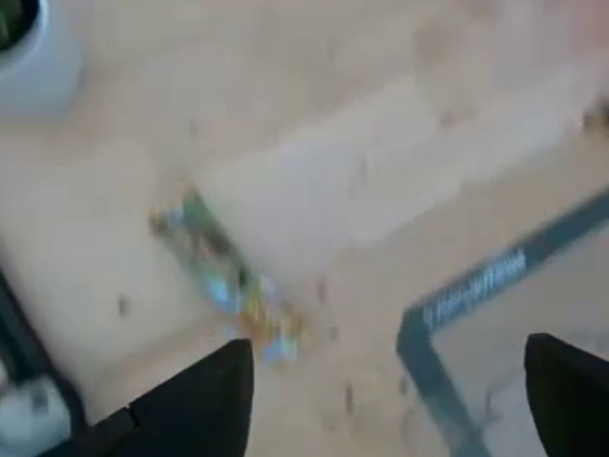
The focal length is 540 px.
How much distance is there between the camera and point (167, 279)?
0.36 meters

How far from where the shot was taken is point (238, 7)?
382mm

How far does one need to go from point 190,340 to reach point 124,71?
0.600ft

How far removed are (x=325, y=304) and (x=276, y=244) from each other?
5.4 cm

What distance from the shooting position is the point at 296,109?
38.1cm

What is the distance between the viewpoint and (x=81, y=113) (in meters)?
0.36

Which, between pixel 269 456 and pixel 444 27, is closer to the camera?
pixel 269 456

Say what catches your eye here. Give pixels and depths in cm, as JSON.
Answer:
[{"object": "tan-green bar", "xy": [223, 279], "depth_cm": 33.9}]

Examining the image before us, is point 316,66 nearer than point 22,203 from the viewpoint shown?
No

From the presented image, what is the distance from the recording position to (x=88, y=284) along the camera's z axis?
348 mm

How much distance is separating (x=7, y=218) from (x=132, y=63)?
0.13 meters

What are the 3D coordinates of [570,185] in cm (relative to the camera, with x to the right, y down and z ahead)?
(20.9, -3.4, 41.0)

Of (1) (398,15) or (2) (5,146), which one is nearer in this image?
(2) (5,146)

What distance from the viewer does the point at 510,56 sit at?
1.351 ft

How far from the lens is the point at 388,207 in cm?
38.5

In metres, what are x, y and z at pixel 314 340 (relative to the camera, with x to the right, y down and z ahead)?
(0.007, 0.078, 0.368)

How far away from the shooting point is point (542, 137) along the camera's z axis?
1.344ft

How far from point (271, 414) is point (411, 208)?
0.18 meters
